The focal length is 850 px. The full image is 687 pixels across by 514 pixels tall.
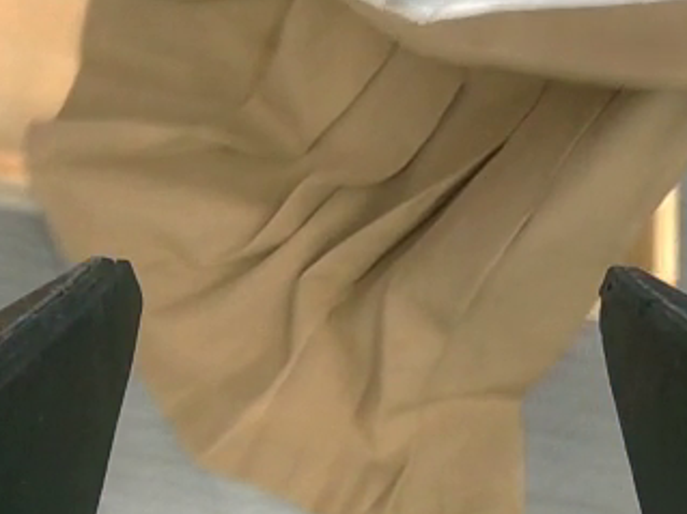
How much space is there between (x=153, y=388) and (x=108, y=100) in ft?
0.565

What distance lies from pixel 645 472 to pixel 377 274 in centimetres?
35.2

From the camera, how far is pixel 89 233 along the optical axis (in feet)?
1.482

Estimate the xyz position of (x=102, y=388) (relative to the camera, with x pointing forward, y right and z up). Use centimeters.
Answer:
(13.6, -3.7, -2.0)

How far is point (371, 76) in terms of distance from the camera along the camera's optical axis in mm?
488

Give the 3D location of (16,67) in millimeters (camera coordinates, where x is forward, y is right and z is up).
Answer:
(500, -193, 112)

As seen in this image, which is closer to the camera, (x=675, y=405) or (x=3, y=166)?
(x=675, y=405)

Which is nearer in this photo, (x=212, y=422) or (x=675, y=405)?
(x=675, y=405)

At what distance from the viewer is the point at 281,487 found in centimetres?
47.4

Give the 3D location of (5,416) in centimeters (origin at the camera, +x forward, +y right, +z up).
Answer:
(10.1, -3.9, -1.8)

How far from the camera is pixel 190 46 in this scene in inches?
20.56

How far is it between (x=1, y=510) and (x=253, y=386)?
0.369 m

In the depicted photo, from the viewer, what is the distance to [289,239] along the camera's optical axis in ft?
1.549

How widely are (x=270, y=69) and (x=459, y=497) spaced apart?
268 mm

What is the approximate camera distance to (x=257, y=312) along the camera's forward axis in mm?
472

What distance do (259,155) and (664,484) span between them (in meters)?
0.380

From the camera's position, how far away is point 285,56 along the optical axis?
0.487 m

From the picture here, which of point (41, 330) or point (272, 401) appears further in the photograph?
point (272, 401)

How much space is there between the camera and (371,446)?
475 mm

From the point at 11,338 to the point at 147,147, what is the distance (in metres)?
0.358

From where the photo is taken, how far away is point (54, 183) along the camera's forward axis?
44.2 cm
